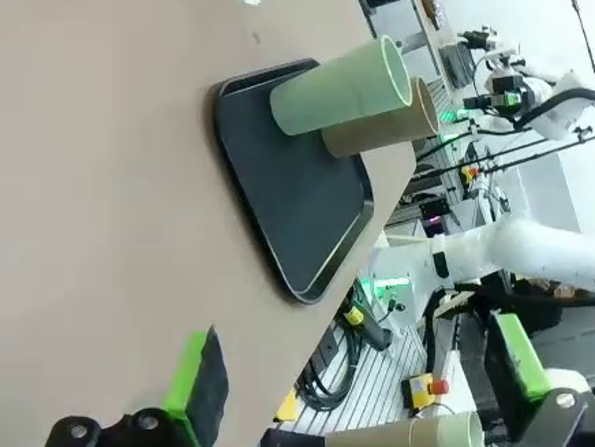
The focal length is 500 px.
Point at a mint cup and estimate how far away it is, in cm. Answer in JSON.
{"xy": [362, 84], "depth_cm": 54.2}
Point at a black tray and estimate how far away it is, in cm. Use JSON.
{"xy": [307, 200], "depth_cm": 61.5}
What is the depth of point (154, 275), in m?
0.35
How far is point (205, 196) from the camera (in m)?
0.44
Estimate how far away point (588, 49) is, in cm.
327.1
